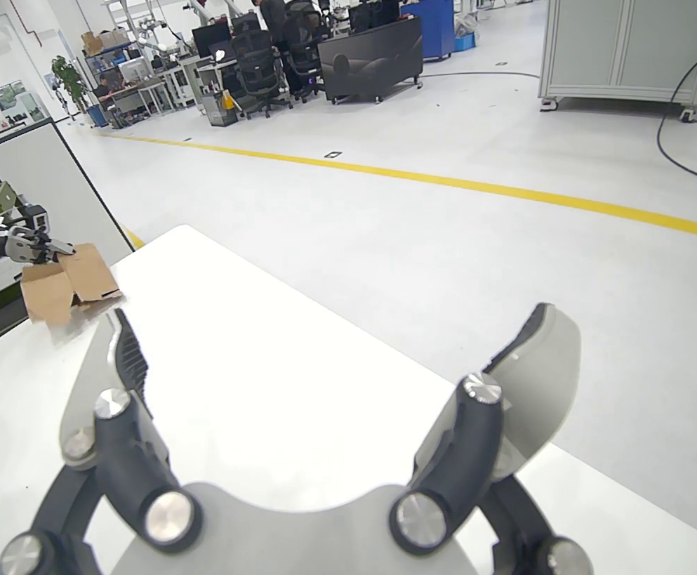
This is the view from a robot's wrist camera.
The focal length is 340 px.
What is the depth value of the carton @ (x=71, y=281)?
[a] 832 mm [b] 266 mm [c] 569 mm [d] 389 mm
c
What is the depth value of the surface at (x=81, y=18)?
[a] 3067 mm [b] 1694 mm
a
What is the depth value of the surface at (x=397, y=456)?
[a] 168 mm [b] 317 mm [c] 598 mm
b
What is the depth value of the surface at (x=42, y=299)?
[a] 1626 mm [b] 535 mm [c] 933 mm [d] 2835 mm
b
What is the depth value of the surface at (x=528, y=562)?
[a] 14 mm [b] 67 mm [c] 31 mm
b
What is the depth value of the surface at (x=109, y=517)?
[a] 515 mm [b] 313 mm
b
